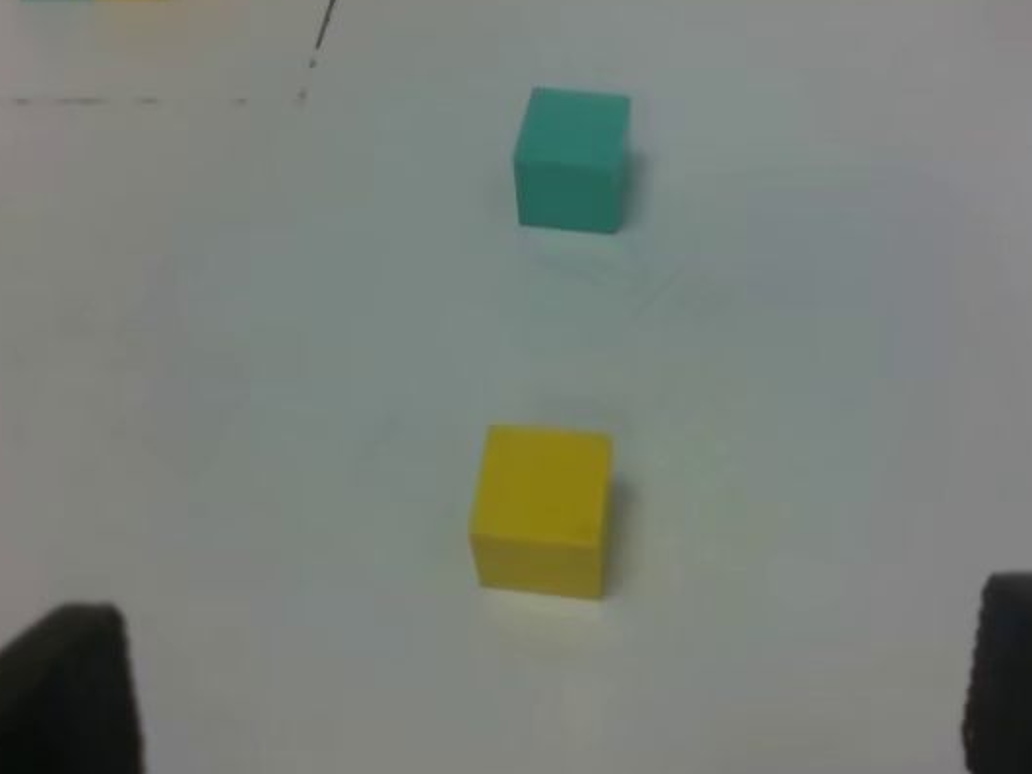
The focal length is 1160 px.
Measured across, the yellow cube at (542, 507) comes to 3.7 centimeters.
For the teal cube at (575, 160), the width is 4.0 centimeters.
Taking depth into account, the teal cube at (575, 160) and the yellow cube at (542, 507) are 14.0 centimeters apart.
